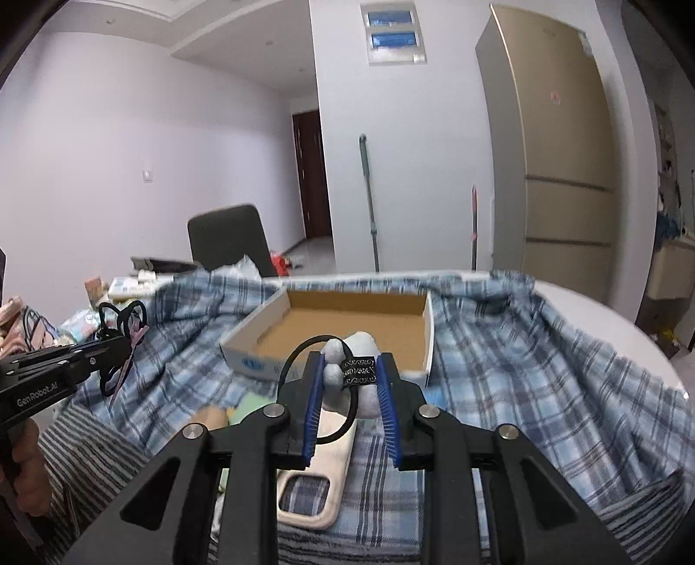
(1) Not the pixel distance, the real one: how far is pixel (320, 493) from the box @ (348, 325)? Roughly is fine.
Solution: approximately 0.3 meters
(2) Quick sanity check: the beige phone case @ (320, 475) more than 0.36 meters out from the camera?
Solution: no
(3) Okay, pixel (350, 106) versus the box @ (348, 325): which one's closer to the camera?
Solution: the box @ (348, 325)
